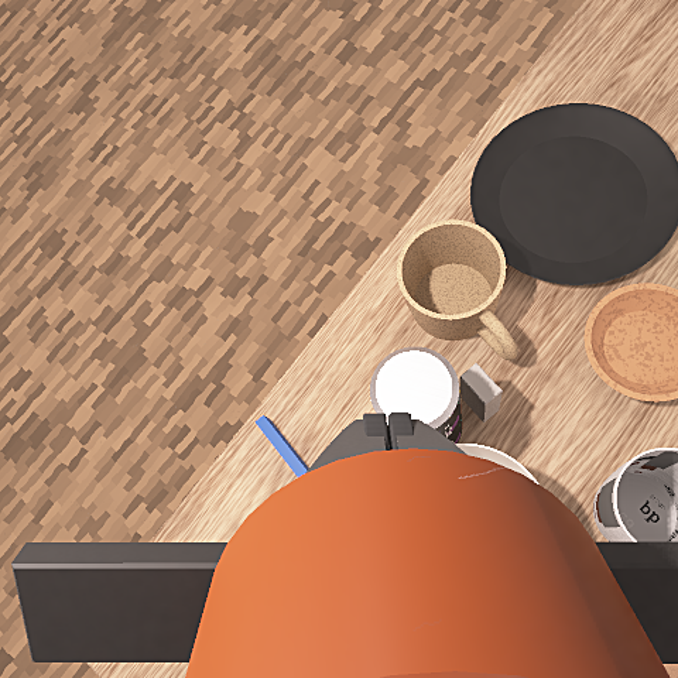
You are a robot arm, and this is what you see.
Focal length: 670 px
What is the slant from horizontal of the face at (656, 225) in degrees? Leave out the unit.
25
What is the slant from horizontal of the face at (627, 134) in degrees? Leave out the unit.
26
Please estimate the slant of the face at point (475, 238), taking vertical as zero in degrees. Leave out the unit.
4
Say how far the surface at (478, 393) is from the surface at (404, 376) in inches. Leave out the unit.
3.1
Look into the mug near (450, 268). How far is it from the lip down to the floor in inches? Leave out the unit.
2.5
